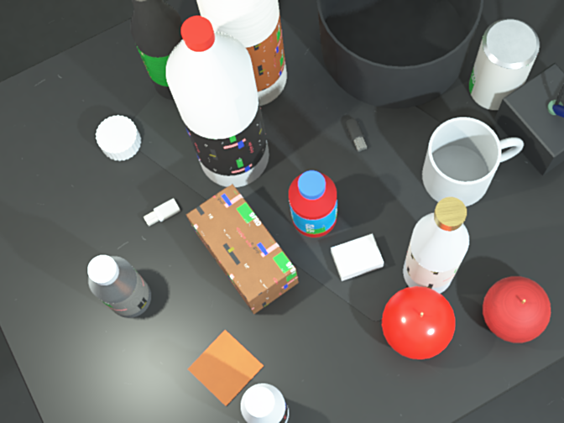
Judging by eye, the can at pixel <503, 61> is 40.0 inches from the camera.
The distance from the camera to the surface at <62, 357> is 41.8 inches.
The real-world distance between the surface at <174, 253> and the can at pixel <503, 61> is approximately 17.9 inches.
From the camera's viewpoint, the farther of the surface at <421, 140> and the bottle at pixel <437, 246> is the surface at <421, 140>.
The real-world distance between the bottle at pixel <437, 246> and the box at pixel <243, 248> is approximately 9.2 inches.
The 3D distance between the surface at <145, 227> and the surface at <540, 326> comes to 19.2 inches.
